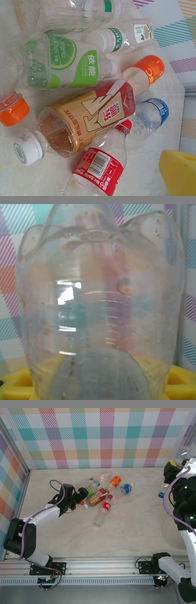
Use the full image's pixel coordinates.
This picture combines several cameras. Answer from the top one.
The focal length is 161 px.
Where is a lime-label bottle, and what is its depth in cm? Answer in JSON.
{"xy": [67, 63], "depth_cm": 17.1}
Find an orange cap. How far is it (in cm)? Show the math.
Location: (10, 110)
Endpoints: (2, 122), (27, 104)
Size in the image = √((27 - 2)² + (122 - 104)²) = 31 px
True size ≈ 2.8 cm
Distance = focal length · true size / size in the image = 161 · 2.8 / 31 = 14.5 cm
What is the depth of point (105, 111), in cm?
20.1
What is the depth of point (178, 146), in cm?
62.1
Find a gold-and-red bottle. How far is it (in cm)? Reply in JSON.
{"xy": [88, 118], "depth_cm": 18.1}
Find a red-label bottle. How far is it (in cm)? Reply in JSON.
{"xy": [100, 168], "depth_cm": 21.6}
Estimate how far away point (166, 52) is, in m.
0.543
